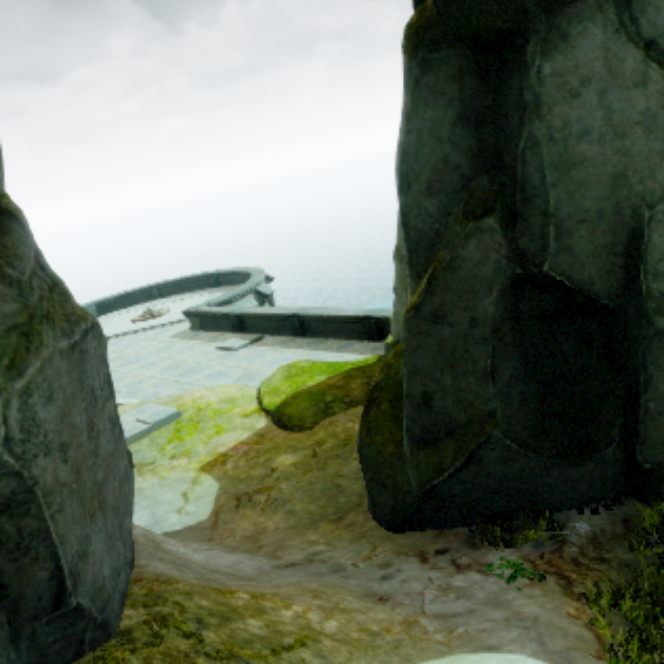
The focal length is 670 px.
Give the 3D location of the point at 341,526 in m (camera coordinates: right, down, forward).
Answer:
(0.16, 2.80, 10.07)

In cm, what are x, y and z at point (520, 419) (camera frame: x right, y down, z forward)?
(236, 106, 840)

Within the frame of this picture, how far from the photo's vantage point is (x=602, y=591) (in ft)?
22.1

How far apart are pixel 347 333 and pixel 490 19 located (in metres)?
15.0

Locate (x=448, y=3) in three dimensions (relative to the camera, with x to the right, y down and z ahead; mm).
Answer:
(1343, -3767, 7373)

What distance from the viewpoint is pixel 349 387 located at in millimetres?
15063

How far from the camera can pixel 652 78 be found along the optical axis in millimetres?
7046

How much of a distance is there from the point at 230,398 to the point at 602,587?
1125 cm

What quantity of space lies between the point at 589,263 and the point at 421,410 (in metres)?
2.78

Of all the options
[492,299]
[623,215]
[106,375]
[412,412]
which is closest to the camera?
[106,375]

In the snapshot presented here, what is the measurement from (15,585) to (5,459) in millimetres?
845

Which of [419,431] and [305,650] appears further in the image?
[419,431]

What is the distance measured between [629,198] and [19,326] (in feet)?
20.6

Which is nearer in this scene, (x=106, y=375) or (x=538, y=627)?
(x=106, y=375)

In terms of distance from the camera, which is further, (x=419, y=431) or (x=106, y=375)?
(x=419, y=431)

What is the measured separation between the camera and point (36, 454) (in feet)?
13.4

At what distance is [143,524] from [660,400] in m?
8.43

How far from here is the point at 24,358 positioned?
13.7ft

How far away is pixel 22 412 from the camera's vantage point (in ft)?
13.1

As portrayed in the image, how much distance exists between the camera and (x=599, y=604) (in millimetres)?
6415

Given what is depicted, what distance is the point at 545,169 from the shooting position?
728 cm

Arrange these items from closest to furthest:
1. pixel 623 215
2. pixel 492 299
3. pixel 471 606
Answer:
pixel 471 606 < pixel 623 215 < pixel 492 299

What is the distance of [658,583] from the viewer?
6981mm
